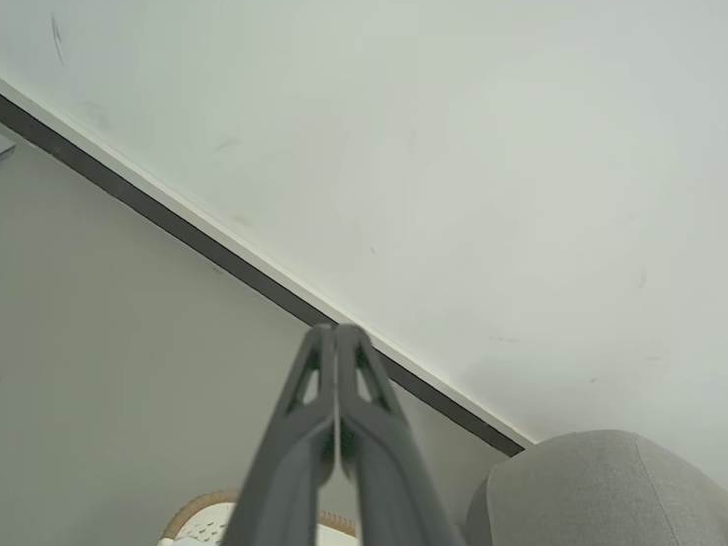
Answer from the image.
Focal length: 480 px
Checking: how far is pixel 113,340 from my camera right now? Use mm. The camera is 593 mm from pixel 113,340.
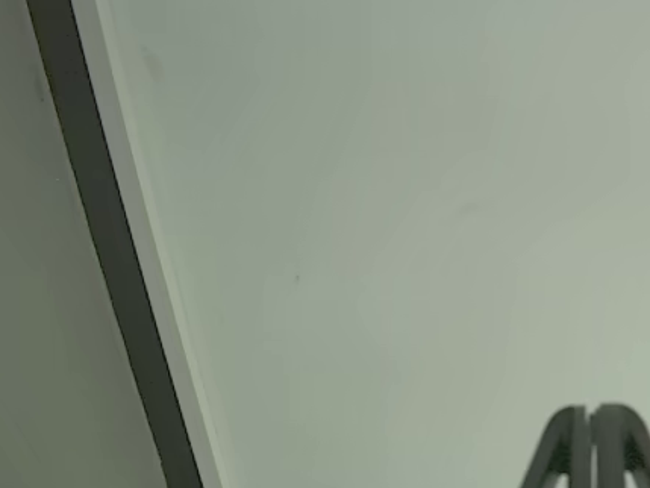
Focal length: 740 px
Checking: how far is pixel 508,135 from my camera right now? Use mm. The camera is 675 mm from pixel 508,135.
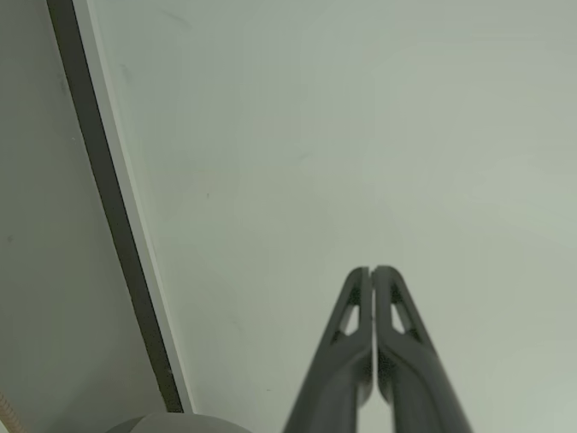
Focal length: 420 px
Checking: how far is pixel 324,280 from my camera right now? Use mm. The camera is 805 mm from pixel 324,280.
